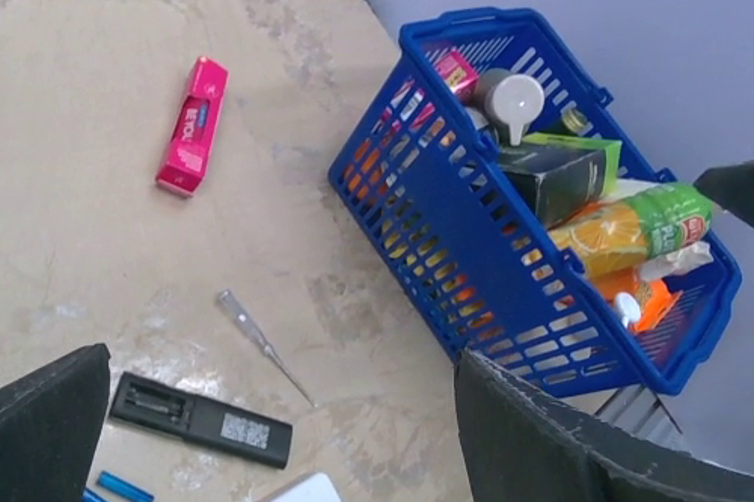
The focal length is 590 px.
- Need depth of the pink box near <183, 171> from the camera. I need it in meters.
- ~0.553 m
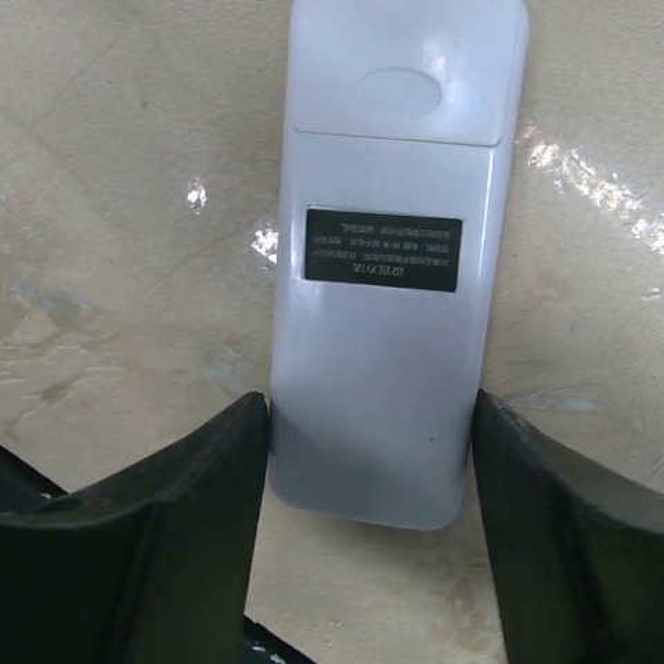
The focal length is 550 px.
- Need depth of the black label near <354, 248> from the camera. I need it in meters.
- ~0.129 m
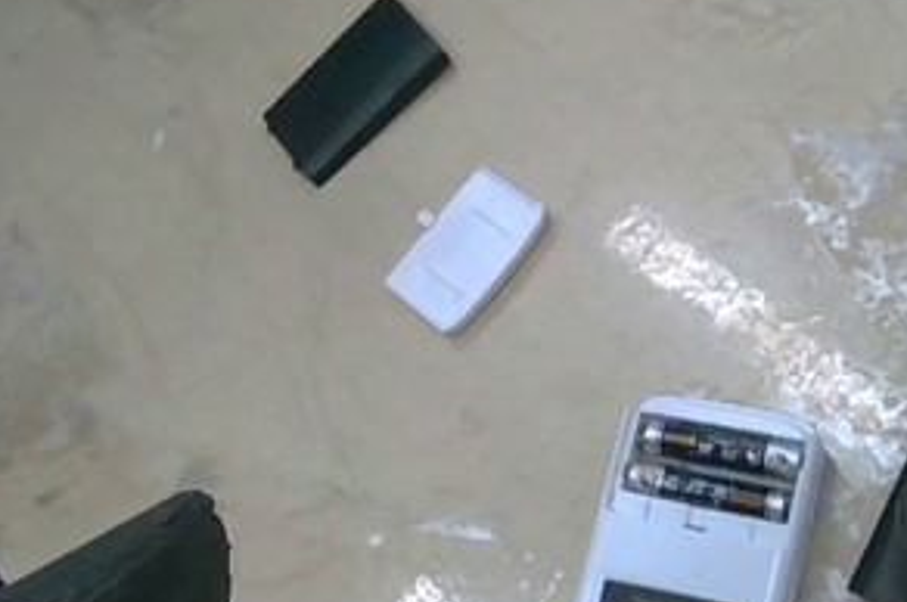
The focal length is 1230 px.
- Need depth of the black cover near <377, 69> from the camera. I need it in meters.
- ~0.403 m
